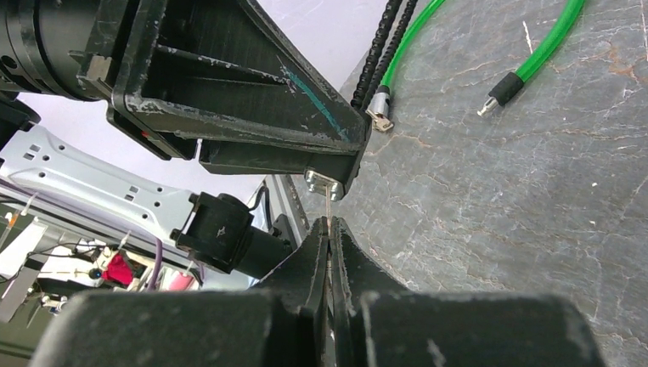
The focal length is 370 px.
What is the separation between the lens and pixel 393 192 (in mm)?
394

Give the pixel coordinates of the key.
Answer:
(328, 200)

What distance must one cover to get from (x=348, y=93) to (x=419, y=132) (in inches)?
10.46

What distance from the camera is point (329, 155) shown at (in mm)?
143

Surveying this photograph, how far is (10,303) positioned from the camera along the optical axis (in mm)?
707

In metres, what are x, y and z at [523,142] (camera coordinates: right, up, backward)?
(0.157, 0.032, -0.283)

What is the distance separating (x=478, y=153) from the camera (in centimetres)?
31.8

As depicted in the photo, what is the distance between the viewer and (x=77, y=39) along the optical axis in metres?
0.15

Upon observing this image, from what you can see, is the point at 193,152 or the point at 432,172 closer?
the point at 193,152

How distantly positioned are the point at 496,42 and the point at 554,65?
9.1cm

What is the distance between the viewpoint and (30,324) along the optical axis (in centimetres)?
437.1

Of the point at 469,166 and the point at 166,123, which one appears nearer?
the point at 166,123

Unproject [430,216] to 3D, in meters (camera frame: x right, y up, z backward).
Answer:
(0.096, -0.029, -0.329)

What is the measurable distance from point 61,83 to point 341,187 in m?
0.13

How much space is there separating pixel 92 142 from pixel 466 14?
66.2cm

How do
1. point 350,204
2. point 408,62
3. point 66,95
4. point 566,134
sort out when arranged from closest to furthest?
point 66,95, point 566,134, point 350,204, point 408,62

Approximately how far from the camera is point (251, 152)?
0.18 m

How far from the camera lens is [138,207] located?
415 mm
